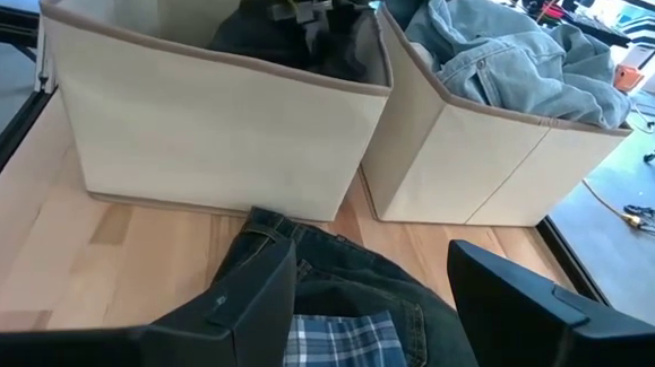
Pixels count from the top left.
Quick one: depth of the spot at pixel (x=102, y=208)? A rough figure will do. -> The picture puts the spot at pixel (x=102, y=208) at a depth of 0.41 meters.
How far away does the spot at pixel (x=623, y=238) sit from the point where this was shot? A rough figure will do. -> Seen from the camera, the spot at pixel (x=623, y=238) lies at a depth of 2.21 meters.
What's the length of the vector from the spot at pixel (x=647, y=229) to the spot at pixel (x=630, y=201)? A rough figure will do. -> The spot at pixel (x=647, y=229) and the spot at pixel (x=630, y=201) sit about 0.29 meters from each other.
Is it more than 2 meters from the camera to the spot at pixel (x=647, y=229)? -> yep
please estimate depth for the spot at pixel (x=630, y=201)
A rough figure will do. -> The range from the camera to the spot at pixel (x=630, y=201) is 2.58 meters.
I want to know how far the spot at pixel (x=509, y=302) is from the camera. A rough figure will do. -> Measured from the camera, the spot at pixel (x=509, y=302) is 0.07 meters away.
